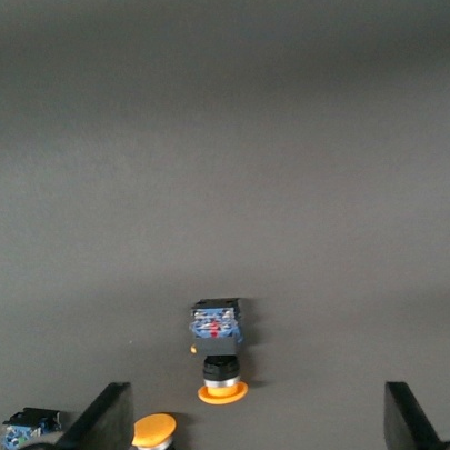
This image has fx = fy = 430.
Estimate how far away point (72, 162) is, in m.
0.344
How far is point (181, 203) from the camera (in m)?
0.343
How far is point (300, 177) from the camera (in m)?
0.332
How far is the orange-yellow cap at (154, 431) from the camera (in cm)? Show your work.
Physical size ≈ 2.8 cm
Edges: (154, 415), (154, 447)
Apparent size = 447 - 415 = 32 px
Distance from the camera = focal length · physical size / apparent size = 430 · 2.8 / 32 = 37.6 cm
